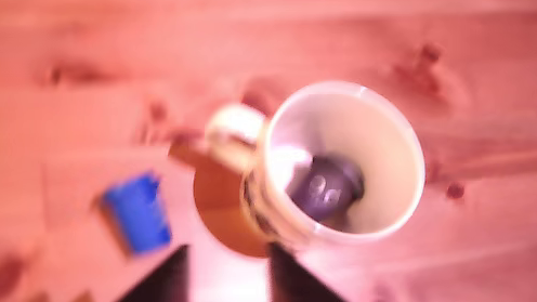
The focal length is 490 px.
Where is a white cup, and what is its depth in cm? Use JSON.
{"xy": [342, 118], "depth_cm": 28.0}
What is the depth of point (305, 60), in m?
0.359
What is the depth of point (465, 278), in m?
0.319
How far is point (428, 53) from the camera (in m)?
0.382
